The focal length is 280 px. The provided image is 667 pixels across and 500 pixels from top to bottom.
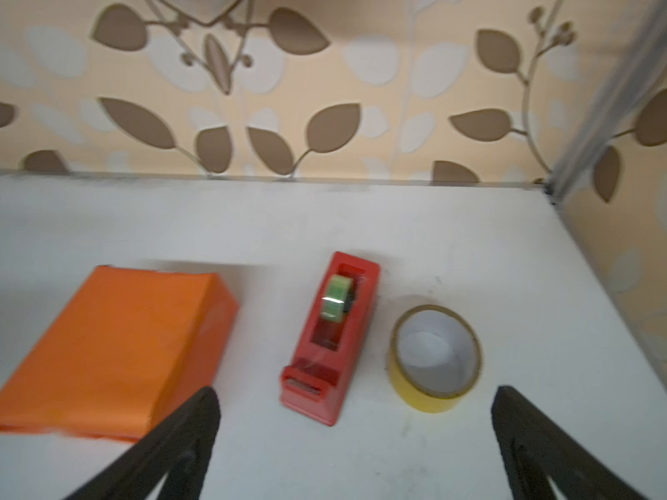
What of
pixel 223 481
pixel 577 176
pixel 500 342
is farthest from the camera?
pixel 577 176

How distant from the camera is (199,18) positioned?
0.394 m

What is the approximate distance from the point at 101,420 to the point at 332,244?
0.291 m

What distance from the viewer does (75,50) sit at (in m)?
0.439

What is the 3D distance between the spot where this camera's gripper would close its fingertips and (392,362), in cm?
19.4

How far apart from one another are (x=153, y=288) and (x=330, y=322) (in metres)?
0.185

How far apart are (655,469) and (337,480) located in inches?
11.46

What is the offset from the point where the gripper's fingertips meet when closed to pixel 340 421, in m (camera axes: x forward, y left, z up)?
(0.186, -0.001, -0.111)

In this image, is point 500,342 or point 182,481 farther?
point 500,342

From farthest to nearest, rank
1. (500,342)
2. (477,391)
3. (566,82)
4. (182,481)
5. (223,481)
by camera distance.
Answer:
(566,82), (500,342), (477,391), (223,481), (182,481)

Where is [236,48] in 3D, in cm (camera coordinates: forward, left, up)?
(41.3, 13.9, 27.4)

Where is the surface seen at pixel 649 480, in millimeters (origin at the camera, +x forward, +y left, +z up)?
(232, -284, -195)

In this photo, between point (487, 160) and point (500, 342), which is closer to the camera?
point (500, 342)

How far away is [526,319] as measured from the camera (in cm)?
33.3

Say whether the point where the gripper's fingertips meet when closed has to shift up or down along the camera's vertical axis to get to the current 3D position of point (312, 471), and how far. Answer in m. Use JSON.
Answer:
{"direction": "down", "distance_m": 0.140}

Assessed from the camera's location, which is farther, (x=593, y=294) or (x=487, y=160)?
(x=487, y=160)

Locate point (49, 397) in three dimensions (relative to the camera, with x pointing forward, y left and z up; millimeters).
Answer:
(249, 227, -111)

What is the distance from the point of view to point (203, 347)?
0.292 meters

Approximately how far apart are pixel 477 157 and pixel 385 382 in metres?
0.412

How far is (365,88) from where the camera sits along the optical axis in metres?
0.433

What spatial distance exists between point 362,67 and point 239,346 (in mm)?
399

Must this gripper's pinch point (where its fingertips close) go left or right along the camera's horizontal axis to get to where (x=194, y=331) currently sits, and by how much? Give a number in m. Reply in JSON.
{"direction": "left", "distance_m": 0.137}

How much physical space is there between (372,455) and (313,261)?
0.229 metres

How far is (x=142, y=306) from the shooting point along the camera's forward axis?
295 mm

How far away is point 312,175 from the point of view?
555mm

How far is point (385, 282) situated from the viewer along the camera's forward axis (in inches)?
14.90

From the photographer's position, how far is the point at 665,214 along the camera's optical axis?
317 millimetres
